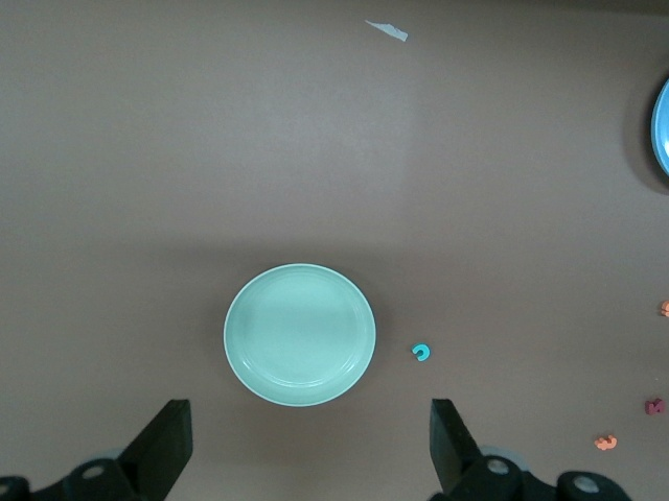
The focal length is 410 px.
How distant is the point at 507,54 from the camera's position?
0.51 m

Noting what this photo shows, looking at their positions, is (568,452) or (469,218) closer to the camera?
(469,218)

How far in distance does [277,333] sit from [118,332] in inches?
8.30

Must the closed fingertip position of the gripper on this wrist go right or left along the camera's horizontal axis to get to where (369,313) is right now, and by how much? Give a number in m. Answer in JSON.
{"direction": "right", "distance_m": 0.052}

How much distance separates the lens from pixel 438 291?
560mm

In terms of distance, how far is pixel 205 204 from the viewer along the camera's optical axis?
0.52 metres

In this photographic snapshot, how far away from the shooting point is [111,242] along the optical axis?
0.52 m

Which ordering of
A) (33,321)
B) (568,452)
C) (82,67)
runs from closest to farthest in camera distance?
1. (82,67)
2. (33,321)
3. (568,452)

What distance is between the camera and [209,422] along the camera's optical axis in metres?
0.57

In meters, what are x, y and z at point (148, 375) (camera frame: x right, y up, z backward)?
(-0.257, -0.164, -0.549)

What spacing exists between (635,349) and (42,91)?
0.87 m

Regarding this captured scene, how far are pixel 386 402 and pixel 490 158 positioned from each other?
36.9 centimetres

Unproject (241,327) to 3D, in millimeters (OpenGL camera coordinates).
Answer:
(-127, -96, -537)

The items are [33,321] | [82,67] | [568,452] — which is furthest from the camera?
[568,452]

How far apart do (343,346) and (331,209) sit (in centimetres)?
18.7

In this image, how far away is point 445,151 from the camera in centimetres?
52.8

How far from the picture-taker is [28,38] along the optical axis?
46.9 cm

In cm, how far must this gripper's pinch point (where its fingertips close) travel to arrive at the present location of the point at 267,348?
39.9

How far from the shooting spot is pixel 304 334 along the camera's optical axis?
1.806 ft

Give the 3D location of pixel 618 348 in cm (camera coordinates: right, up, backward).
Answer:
(41.7, -13.8, -59.6)

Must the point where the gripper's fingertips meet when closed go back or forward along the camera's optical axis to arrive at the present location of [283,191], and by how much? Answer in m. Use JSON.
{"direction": "forward", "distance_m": 0.357}

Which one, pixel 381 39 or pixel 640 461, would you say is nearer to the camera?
pixel 381 39

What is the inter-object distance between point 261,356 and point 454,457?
1.509 ft

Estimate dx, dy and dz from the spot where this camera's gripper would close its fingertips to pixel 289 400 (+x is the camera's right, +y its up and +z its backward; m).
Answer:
(-0.055, -0.134, -0.382)

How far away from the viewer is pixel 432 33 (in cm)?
50.2

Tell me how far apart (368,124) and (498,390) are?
1.388 feet

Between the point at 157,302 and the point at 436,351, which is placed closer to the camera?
the point at 157,302
